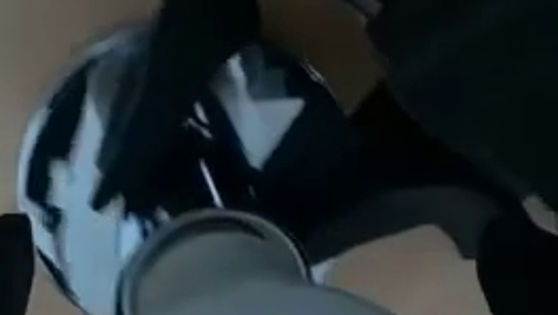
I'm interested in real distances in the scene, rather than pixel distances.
Q1. Can you measure point x=98, y=7 to point x=527, y=98?
A1. roughly 144 mm

Q2. Okay, point x=406, y=254 versus point x=227, y=15: which one's closer to the camera?
A2. point x=227, y=15

Q3. So how far away from us is point x=491, y=115 in this picture?
A3. roughly 91 mm

Q4. Where along the depth axis is point x=375, y=199, counting from the camera?
A4. roughly 171 mm

Q5. Distance between point x=375, y=199 and point x=406, y=254 please
A5. roughly 79 mm

